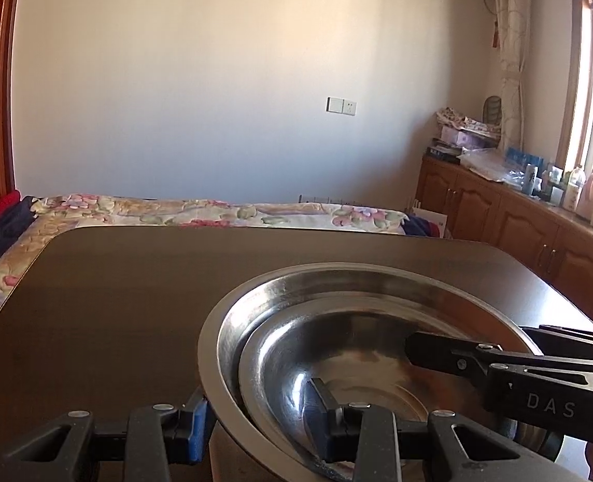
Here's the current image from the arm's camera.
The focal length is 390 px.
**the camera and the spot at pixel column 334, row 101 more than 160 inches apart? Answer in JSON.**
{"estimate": false}

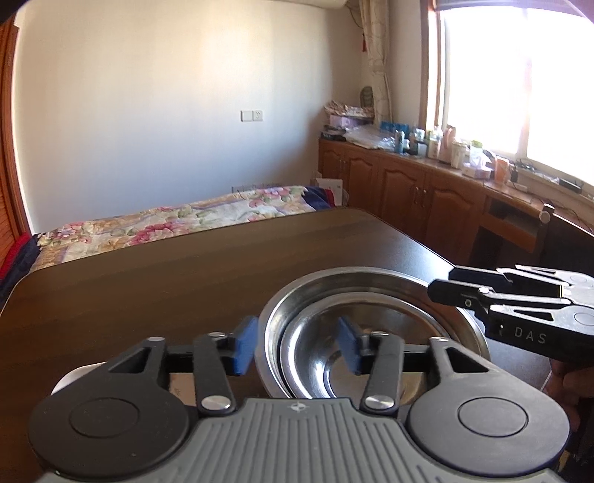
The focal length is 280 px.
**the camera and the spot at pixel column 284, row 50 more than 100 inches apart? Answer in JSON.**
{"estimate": false}

